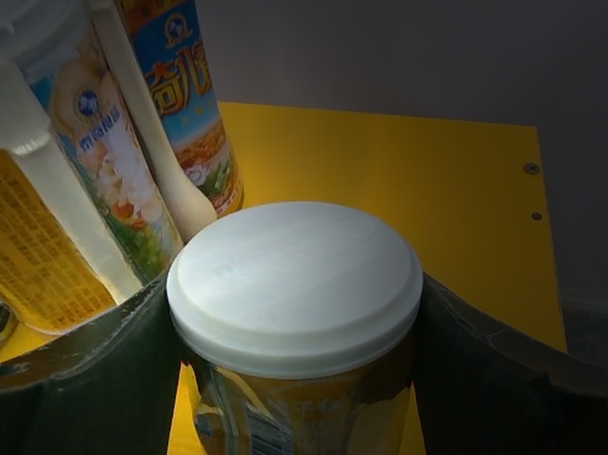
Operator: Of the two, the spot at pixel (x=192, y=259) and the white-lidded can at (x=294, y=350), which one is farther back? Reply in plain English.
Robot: The spot at pixel (x=192, y=259) is more distant.
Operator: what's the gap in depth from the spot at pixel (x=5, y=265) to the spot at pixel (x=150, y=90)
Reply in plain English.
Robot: Around 41 millimeters deeper.
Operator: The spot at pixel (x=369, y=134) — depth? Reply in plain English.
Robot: About 281 millimeters from the camera.
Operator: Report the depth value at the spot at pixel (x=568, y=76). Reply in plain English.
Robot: About 367 millimeters from the camera.
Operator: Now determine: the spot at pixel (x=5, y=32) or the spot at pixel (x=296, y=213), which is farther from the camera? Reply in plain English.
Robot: That would be the spot at pixel (x=296, y=213).
